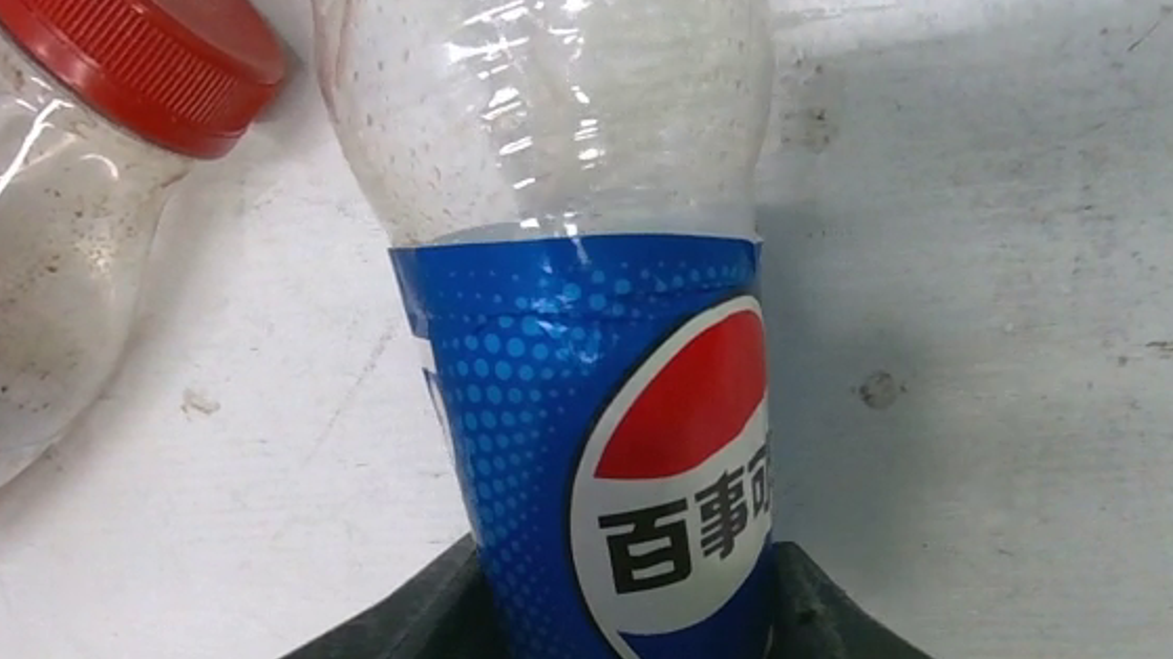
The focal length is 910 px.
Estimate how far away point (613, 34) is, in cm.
10.1
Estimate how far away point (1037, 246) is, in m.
0.149
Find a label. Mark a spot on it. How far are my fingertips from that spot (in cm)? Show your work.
Where the fingertips would meet: pixel (641, 555), depth ~ 14.9 cm
Label: pixel (594, 334), depth ~ 10.2 cm
Forward = object depth - fingertip depth = 10.2 - 14.9 = -4.7 cm
Right of the fingertips ~ -0.4 cm
Down from the fingertips ~ -3.0 cm
Total distance = sqrt(forward**2 + right**2 + down**2) = sqrt((-4.7)**2 + (-0.4)**2 + (-3.0)**2) = 5.6 cm
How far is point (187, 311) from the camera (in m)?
0.181
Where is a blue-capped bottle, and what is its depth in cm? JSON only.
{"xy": [544, 68], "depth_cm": 10.0}
